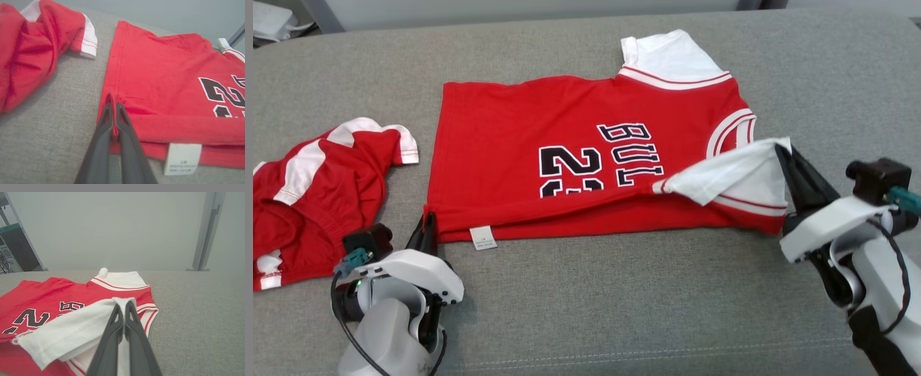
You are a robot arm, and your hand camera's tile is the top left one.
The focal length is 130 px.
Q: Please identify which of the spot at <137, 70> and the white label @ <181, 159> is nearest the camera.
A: white label @ <181, 159>
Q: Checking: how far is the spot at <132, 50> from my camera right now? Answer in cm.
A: 19
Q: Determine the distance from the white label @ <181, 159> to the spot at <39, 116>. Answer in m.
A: 0.13
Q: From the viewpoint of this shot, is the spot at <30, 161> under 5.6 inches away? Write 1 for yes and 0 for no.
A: 1
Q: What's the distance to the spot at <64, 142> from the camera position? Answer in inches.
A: 4
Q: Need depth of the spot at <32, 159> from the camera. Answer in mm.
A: 90
